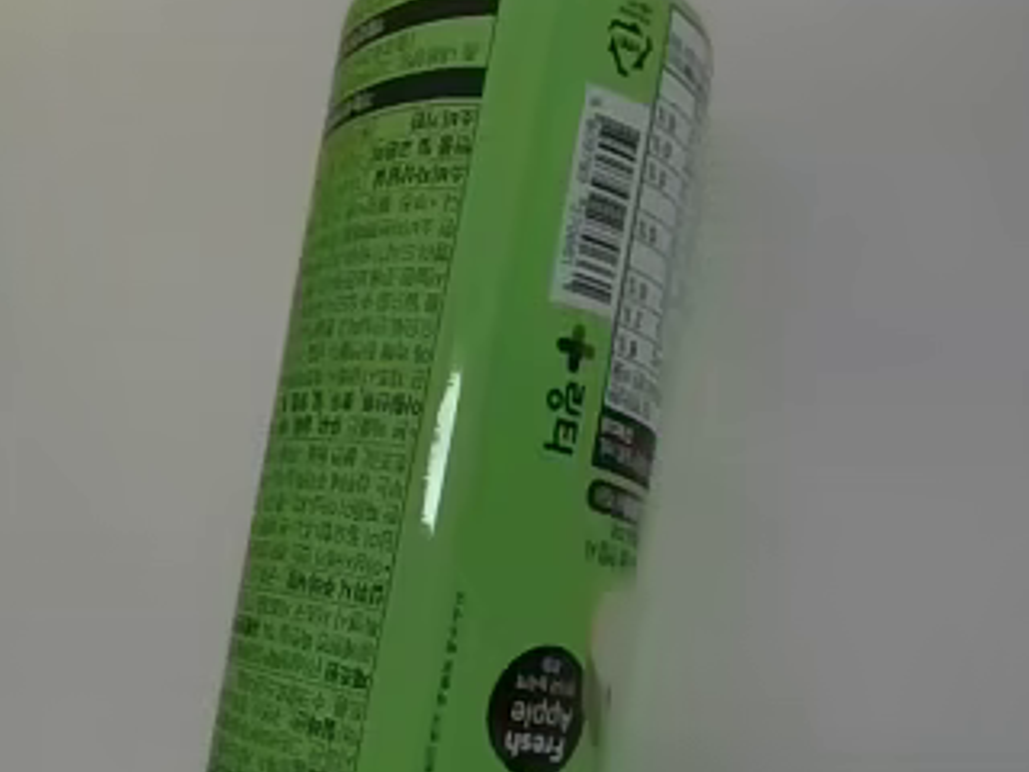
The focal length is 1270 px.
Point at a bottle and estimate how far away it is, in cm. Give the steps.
Location: (461, 548)
Endpoints: (245, 572), (618, 639)
Size in pixels = √((618 − 245)² + (639 − 572)²) = 379 px
True size ≈ 5.9 cm
Depth = focal length × true size / size in pixels = 1270 × 5.9 / 379 = 19.8 cm
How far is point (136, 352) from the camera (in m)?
0.30
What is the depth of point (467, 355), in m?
0.18
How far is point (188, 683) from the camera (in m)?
0.27
